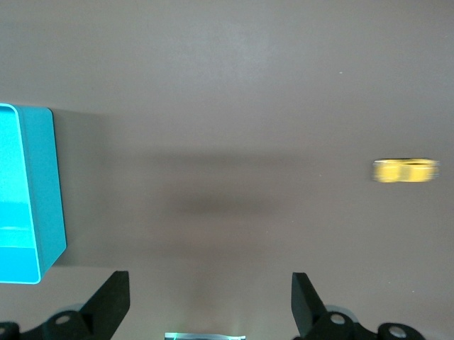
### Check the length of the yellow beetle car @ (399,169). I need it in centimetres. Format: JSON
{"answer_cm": 13}

